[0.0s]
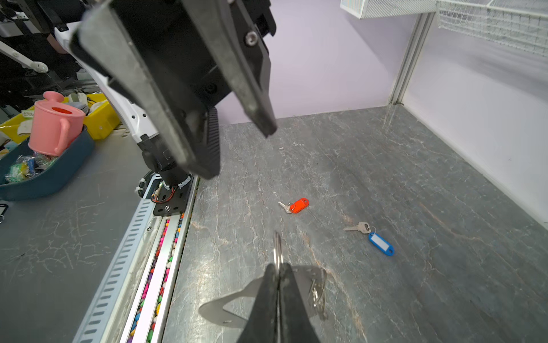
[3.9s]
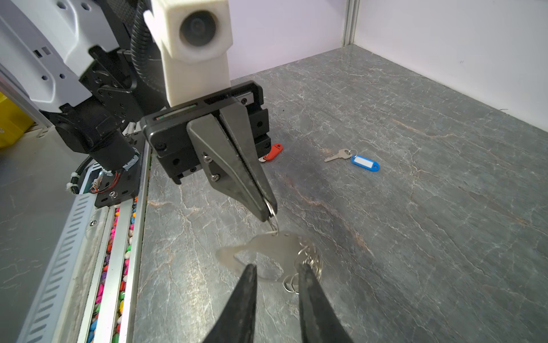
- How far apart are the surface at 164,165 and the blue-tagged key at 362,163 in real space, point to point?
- Measured point to point, the surface at 164,165 and the blue-tagged key at 362,163 are 0.304 metres apart.
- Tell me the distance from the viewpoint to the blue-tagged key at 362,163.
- The scene depth at the blue-tagged key at 362,163 is 0.338 metres.
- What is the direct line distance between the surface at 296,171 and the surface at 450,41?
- distance from the surface at 296,171 to the surface at 450,41 is roughly 0.488 metres
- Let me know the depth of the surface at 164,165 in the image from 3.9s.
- The camera sees the surface at 164,165 in the image from 3.9s at a depth of 0.152 metres.
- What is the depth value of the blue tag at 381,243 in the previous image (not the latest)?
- Looking through the camera, the blue tag at 381,243 in the previous image (not the latest) is about 0.363 metres away.
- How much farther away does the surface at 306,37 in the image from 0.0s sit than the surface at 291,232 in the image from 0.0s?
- The range offset of the surface at 306,37 in the image from 0.0s beyond the surface at 291,232 in the image from 0.0s is 0.214 metres.
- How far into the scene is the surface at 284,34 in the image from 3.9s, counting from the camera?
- Judging by eye, the surface at 284,34 in the image from 3.9s is 0.658 metres from the camera.
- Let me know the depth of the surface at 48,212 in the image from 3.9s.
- Measured from the camera, the surface at 48,212 in the image from 3.9s is 0.354 metres away.
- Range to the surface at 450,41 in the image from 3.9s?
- Relative to the camera, the surface at 450,41 in the image from 3.9s sits at a depth of 0.458 metres.
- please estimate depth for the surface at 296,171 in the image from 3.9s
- Seen from the camera, the surface at 296,171 in the image from 3.9s lies at a depth of 0.349 metres.
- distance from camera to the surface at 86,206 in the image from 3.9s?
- The distance between the lens and the surface at 86,206 in the image from 3.9s is 0.354 metres.
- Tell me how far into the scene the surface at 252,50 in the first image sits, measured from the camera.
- The estimated depth of the surface at 252,50 in the first image from the camera is 0.107 metres.
